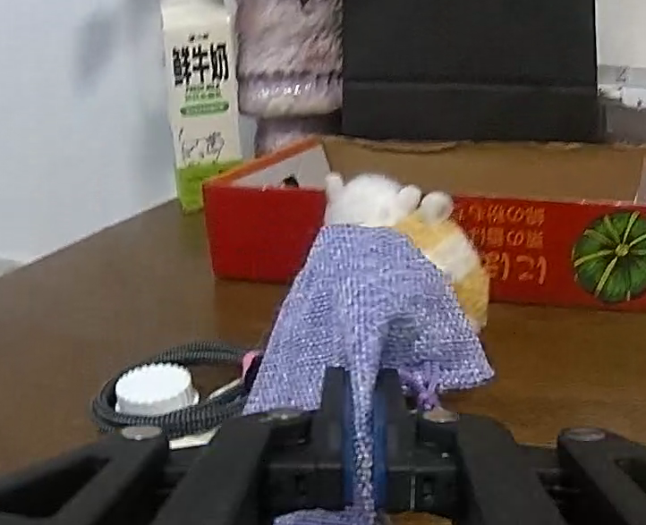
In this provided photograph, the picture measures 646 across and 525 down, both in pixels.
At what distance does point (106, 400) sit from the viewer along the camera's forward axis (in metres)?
0.301

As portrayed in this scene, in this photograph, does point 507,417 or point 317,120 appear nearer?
point 507,417

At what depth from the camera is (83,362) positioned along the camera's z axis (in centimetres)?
36.7

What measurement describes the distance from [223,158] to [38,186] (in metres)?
0.475

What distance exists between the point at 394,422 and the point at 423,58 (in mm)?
563

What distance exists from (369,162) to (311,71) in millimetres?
111

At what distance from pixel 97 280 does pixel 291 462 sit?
449mm

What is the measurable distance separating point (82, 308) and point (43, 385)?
0.114 metres

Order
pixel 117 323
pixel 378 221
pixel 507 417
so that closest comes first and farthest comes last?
1. pixel 507 417
2. pixel 378 221
3. pixel 117 323

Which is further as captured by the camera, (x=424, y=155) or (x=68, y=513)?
(x=424, y=155)

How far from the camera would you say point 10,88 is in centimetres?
97.0

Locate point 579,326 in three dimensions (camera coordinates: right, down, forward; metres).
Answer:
(0.152, 0.040, 0.374)

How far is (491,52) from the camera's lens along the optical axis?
588 millimetres

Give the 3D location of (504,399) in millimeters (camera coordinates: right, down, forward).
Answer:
(86, 66, 305)

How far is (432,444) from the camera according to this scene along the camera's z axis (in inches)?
3.90

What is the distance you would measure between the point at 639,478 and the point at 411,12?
598 millimetres

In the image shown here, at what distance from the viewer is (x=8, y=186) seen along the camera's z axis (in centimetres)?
103.2

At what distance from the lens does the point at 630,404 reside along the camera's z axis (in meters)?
0.287

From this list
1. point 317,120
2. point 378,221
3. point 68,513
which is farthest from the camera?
point 317,120

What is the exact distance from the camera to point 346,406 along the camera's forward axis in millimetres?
112

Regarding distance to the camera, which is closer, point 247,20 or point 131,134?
point 247,20

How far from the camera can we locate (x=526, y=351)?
35.0cm

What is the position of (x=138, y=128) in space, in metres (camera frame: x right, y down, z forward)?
(-0.261, -0.186, 0.899)
